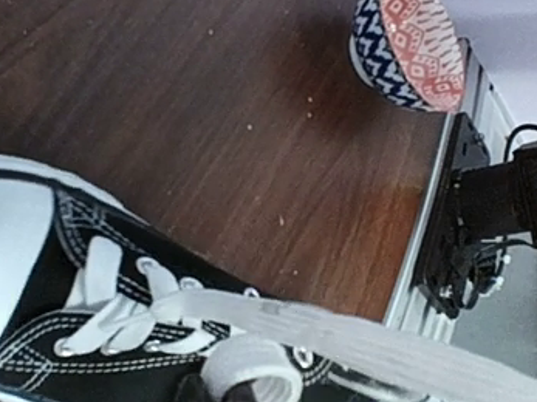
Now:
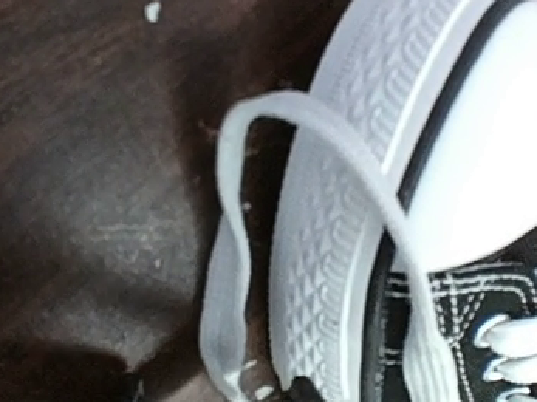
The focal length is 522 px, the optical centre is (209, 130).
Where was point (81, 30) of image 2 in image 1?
out of view
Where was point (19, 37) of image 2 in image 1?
out of view
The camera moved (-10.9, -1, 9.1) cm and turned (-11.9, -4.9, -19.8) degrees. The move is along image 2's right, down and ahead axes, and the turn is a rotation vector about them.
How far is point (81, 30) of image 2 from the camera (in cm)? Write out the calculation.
Match in image 1: out of view, so can't triangulate
Depth ≈ 8.1 cm
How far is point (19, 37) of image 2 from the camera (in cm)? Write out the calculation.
Match in image 1: out of view, so can't triangulate
Depth ≈ 7.5 cm
